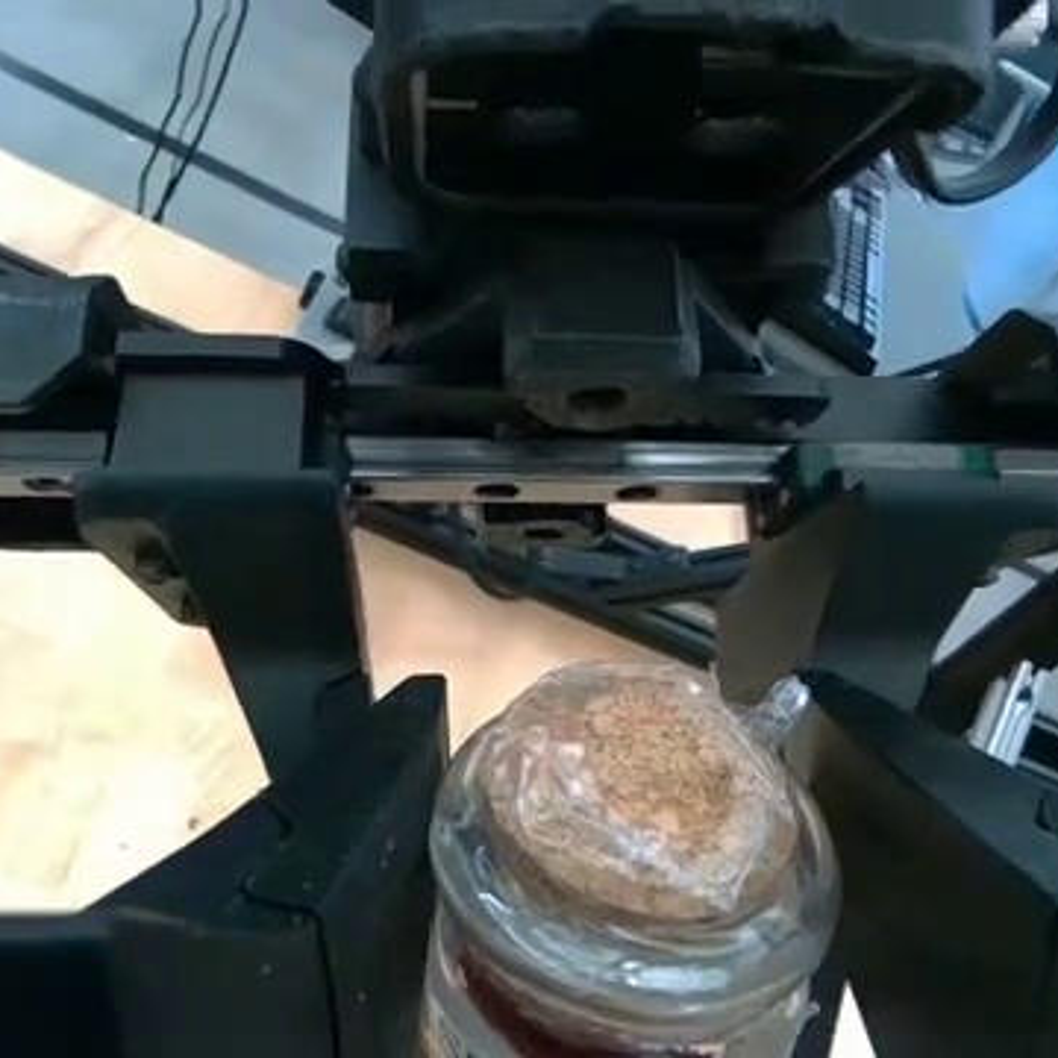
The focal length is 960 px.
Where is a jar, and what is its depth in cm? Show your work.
Position in the image: (627, 836)
Endpoints: (433, 861), (833, 861)
Span in pixels = 833 - 433 = 400 px
Real span ~ 3.6 cm
Distance = focal length * real span / span in pixels = 960 * 3.6 / 400 = 8.6 cm
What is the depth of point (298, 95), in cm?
261.8
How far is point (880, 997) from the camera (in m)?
0.08
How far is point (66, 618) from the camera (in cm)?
41.5
